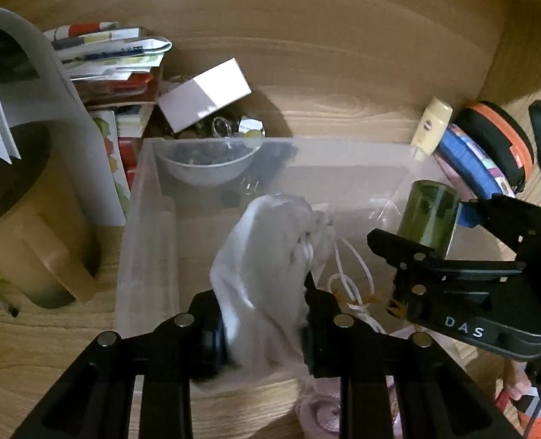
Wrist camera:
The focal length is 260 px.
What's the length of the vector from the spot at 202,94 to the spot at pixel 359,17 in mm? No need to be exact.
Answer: 199 millimeters
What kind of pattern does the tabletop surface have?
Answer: It has a light brown wood grain pattern.
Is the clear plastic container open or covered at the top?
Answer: Open, with no lid on
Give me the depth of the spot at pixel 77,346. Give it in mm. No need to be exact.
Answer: 134 millimeters
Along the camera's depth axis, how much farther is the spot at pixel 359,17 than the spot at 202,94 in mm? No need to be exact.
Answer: 29 millimeters
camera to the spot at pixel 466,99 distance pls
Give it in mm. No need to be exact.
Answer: 328 millimeters
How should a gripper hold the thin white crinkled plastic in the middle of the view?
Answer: Pinch it gently but securely, and lift slowly so it doesn't tear or snag.
